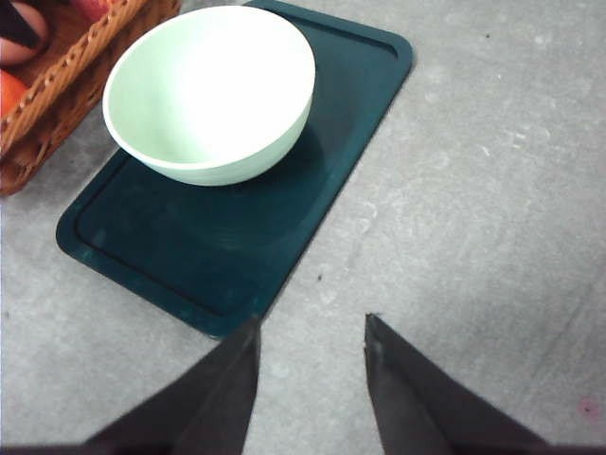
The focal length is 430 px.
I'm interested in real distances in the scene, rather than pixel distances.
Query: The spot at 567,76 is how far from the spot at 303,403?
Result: 29.4 centimeters
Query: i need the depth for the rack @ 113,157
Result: not in this picture
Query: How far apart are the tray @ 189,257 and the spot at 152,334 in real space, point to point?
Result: 5.2 centimeters
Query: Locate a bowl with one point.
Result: 208,90
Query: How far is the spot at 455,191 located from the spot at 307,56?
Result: 13.0 centimeters
